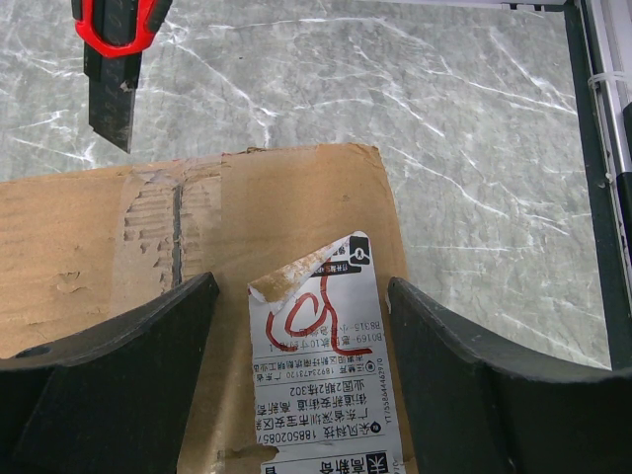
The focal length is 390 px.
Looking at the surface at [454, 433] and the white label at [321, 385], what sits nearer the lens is the surface at [454, 433].
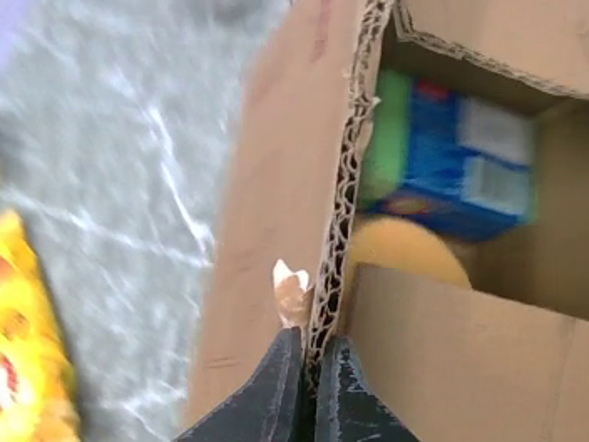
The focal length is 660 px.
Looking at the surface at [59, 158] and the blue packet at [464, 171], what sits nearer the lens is the blue packet at [464, 171].
